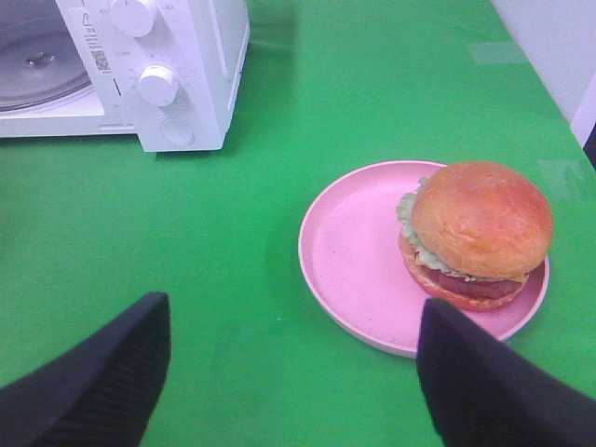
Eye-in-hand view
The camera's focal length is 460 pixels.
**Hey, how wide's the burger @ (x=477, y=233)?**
Just about 11.6 cm.

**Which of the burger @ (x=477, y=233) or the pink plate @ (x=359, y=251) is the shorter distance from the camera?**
The nearer one is the burger.

